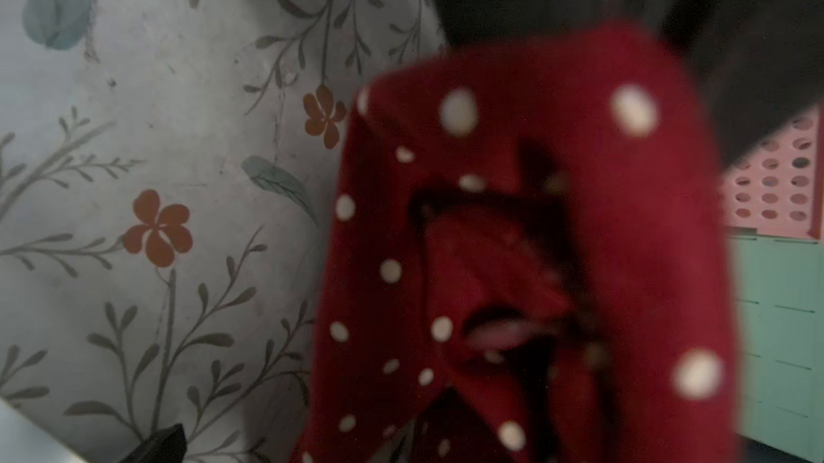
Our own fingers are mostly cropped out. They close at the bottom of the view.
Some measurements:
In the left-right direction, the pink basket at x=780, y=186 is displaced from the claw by 35 centimeters to the right.
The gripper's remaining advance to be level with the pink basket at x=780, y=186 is 23 centimeters.
